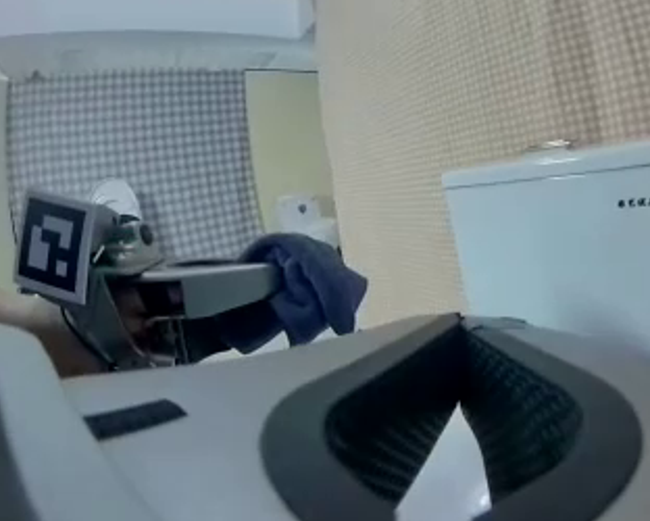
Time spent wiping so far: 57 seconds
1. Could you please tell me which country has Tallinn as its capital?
Estonia
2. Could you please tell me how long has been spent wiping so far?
57 seconds
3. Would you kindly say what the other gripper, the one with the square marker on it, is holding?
A dark blue cloth is held in that gripper's jaws.
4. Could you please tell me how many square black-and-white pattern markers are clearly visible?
Just one
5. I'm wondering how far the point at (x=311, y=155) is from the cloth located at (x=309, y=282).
about 277.1 centimeters
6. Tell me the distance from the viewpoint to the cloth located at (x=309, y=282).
about 25.2 centimeters
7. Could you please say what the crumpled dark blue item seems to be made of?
It seems to be made of soft fabric.
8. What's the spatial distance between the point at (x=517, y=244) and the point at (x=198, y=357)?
about 37.6 centimeters
